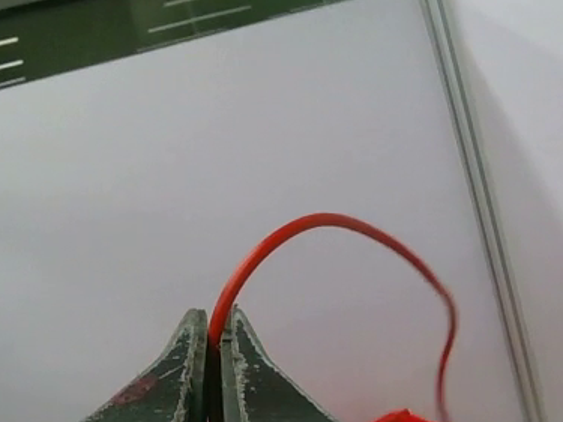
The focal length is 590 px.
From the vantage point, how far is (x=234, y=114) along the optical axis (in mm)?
920

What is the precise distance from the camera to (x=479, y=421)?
112.5cm

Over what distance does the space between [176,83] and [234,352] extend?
819 mm

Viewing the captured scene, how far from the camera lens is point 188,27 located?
2.82 metres

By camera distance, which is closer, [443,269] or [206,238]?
[206,238]

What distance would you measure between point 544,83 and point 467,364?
514mm

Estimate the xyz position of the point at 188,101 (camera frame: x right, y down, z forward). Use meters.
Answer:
(-0.142, -0.165, 0.892)

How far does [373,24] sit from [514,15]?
213 mm

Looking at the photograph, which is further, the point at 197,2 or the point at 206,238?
the point at 197,2

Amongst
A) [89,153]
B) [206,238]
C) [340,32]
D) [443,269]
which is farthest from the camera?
[443,269]

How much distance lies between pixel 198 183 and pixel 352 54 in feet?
1.10

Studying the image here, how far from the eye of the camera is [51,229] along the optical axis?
0.83 meters

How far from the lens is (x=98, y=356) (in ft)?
2.80

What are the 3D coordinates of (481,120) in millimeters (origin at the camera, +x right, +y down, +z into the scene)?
(341, -154, 1050)

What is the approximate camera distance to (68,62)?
3273mm

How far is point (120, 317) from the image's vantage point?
2.839ft

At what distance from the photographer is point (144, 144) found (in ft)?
2.86

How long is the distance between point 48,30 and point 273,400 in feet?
11.64

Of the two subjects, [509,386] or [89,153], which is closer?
[89,153]

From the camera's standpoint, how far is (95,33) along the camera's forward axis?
331.7 cm

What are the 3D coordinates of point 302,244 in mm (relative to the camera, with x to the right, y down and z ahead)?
(33, 55, 970)

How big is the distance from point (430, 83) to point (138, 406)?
103.2 centimetres

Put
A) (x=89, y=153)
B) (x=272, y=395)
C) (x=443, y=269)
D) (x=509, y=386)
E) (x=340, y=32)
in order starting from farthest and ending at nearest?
(x=509, y=386) → (x=443, y=269) → (x=340, y=32) → (x=89, y=153) → (x=272, y=395)
